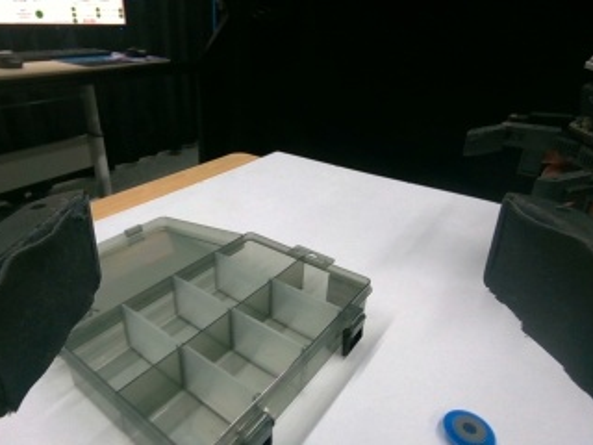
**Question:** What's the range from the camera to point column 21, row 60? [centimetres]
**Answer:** 128.1 cm

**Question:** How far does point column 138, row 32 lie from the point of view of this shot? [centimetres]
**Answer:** 253.9 cm

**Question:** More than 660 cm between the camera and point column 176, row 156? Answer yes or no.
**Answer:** No

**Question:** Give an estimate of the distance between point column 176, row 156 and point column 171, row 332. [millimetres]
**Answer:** 2952 mm

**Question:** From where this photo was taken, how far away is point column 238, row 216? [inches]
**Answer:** 20.3 in

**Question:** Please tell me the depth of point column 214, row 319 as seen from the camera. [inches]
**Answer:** 12.1 in

